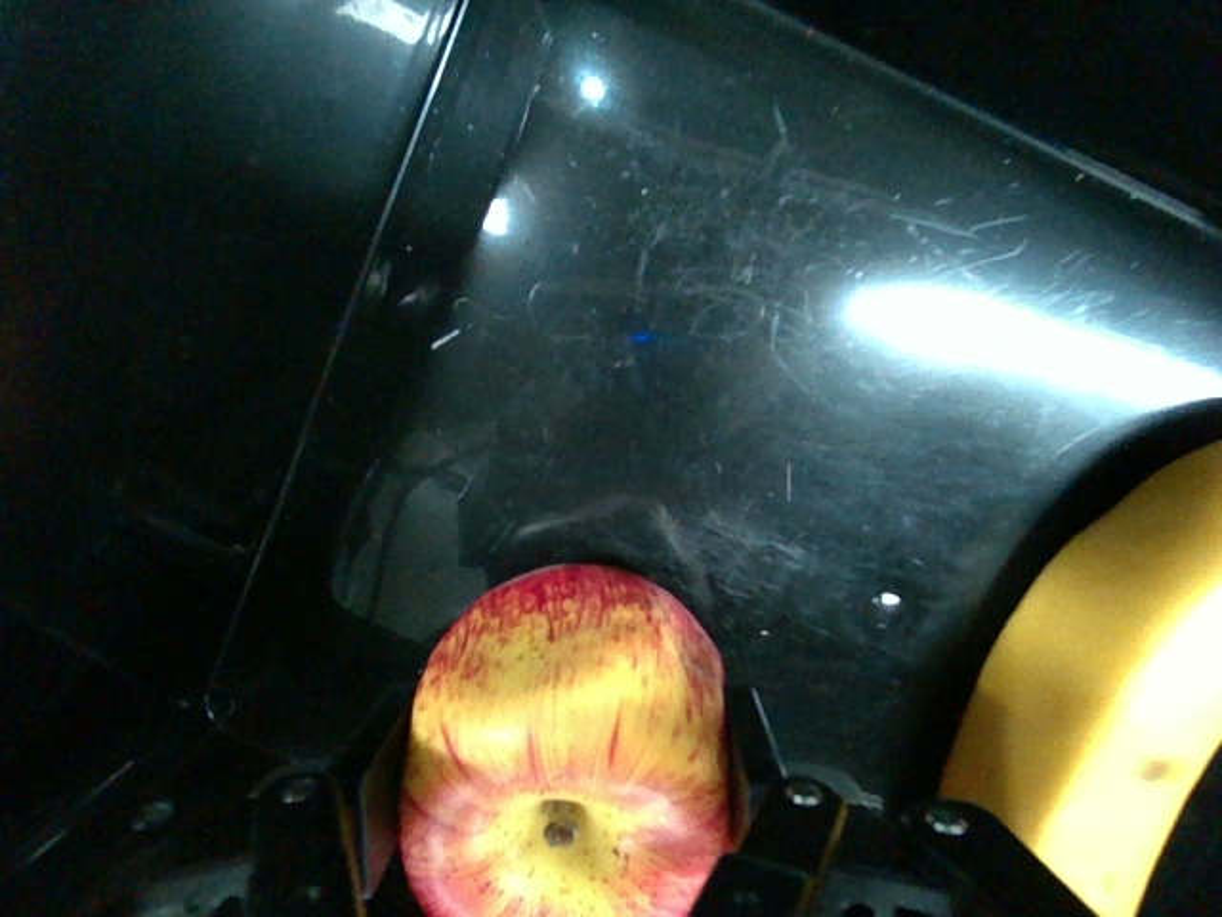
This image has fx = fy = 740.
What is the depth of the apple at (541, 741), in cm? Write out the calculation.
Physical size: about 5.9 cm
Opposite edges: (409, 741), (728, 741)
Apparent size = 728 - 409 = 319 px
Depth = focal length * physical size / apparent size = 740 * 5.9 / 319 = 13.7 cm
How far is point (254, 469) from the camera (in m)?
0.185
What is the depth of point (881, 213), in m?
0.164
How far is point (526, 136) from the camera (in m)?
0.165
